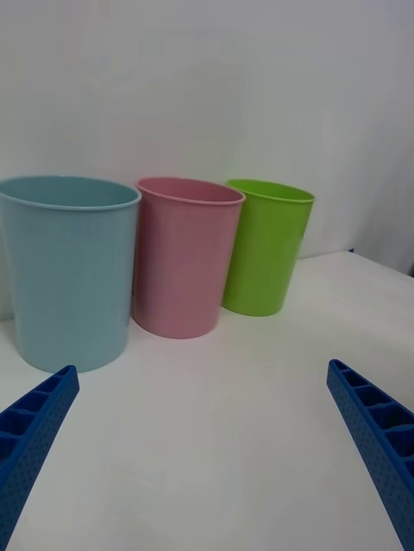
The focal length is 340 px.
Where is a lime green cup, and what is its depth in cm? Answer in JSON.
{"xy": [265, 245], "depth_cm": 58.2}
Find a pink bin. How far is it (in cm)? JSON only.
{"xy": [184, 256], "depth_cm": 47.6}
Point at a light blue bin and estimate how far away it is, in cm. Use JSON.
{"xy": [70, 268], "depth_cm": 38.1}
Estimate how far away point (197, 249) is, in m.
0.476
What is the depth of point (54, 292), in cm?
39.1
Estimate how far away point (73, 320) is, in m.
0.407
